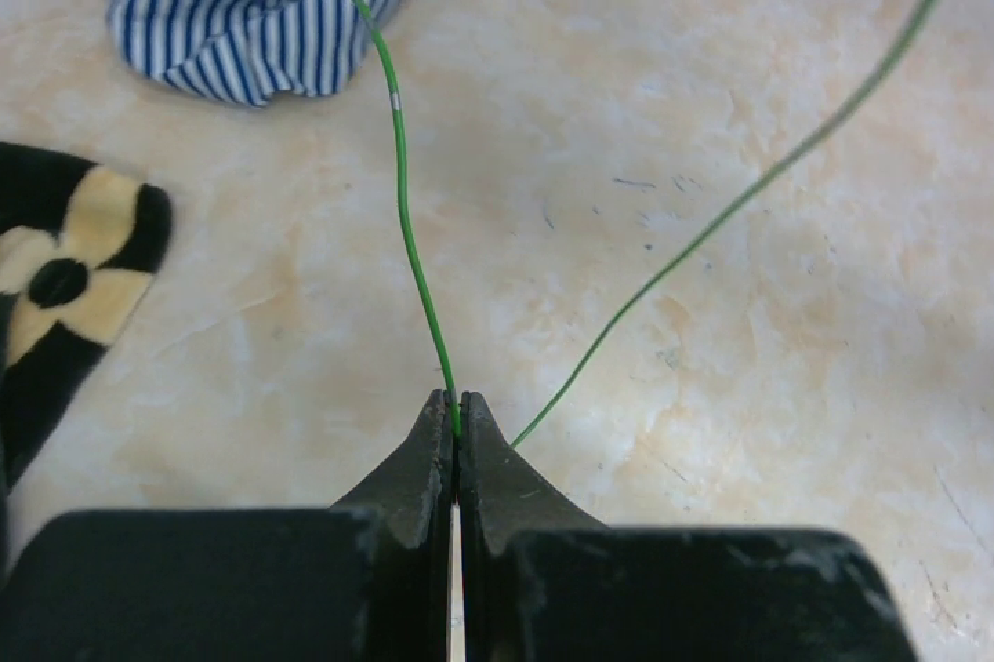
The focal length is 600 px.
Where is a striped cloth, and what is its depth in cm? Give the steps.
Pixel: (231, 51)
Edge pixels: (120, 53), (365, 53)
Apparent size = 365 - 120 = 245 px
Real size ~ 12.4 cm
Distance = focal length * real size / apparent size = 600 * 12.4 / 245 = 30.4 cm
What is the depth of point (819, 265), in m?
0.334
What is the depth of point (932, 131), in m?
0.368
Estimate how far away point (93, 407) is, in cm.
27.6
